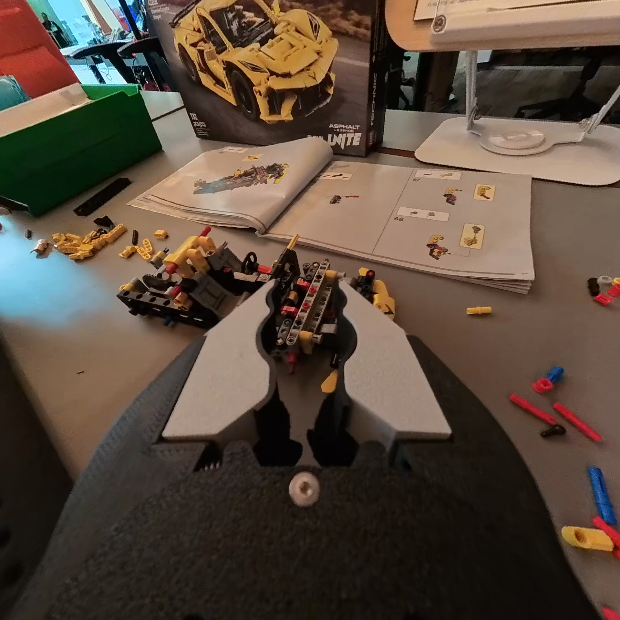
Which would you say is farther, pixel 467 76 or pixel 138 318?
pixel 467 76

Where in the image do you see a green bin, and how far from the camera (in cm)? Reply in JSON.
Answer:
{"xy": [77, 147], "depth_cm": 42.5}

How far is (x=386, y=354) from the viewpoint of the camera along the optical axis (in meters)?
0.086

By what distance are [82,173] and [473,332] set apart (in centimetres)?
62.3

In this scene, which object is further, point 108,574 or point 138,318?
point 138,318

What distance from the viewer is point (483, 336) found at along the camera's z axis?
0.195 meters

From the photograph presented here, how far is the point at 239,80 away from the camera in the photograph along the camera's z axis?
414mm

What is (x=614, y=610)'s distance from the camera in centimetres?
11.1

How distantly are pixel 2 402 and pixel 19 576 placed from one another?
128 mm

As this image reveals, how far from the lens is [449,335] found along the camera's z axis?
0.653ft

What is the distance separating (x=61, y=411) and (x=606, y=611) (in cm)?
33.6

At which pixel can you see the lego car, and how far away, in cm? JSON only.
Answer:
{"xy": [208, 285], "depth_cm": 21.8}

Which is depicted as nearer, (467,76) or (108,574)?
(108,574)

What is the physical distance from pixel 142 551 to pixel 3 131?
77.1 centimetres

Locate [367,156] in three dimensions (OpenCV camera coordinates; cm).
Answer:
(8.9, -23.6, 40.0)

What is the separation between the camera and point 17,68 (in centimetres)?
89.9

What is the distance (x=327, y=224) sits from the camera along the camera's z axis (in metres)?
0.299

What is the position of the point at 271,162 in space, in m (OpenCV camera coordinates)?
(-0.058, -0.220, 0.388)

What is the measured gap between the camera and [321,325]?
196 millimetres
